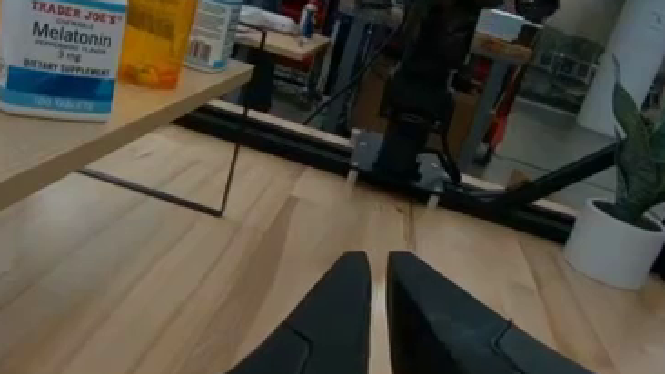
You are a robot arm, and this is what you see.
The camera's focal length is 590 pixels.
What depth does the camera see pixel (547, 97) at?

It's roughly 484.8cm from the lens.

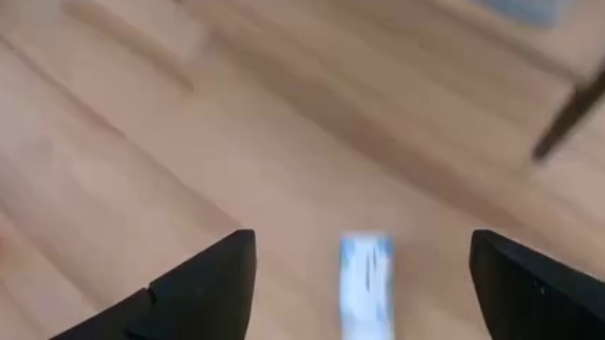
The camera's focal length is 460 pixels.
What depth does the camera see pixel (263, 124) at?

It's roughly 41.4cm from the lens.

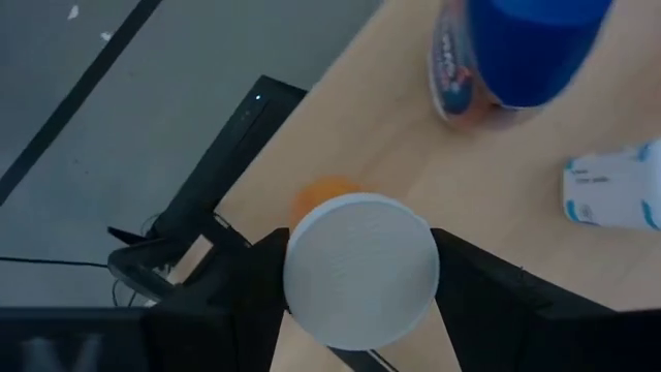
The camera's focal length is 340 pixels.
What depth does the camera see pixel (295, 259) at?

It's roughly 9.2cm from the lens.

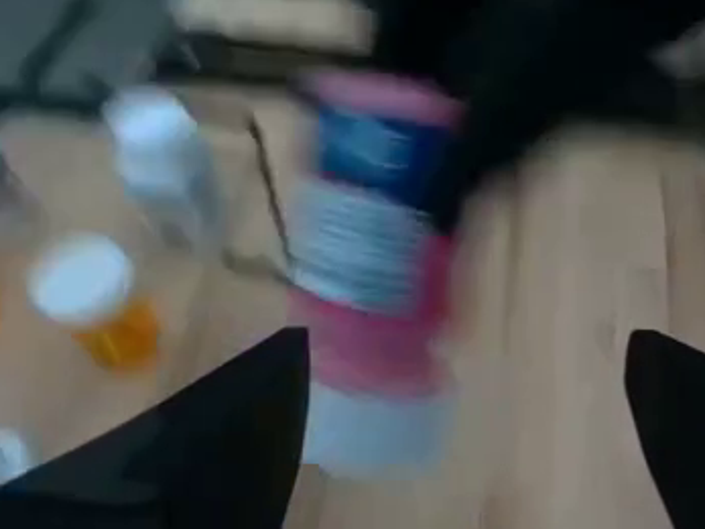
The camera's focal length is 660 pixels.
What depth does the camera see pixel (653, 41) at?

It's roughly 11.7cm from the lens.

